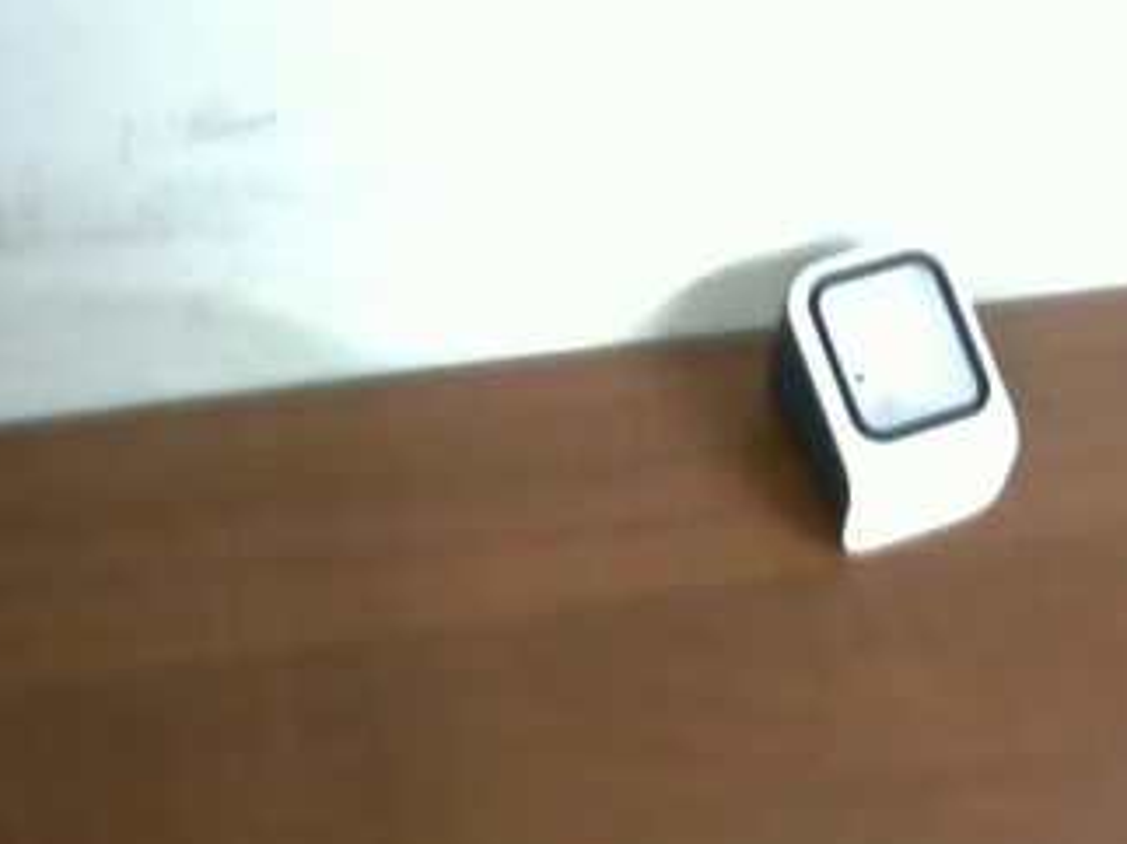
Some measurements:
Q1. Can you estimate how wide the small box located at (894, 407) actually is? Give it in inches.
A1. roughly 4.0 inches

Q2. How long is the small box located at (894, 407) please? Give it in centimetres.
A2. roughly 14.3 centimetres

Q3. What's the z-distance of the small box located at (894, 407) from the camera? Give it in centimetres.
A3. roughly 53.0 centimetres

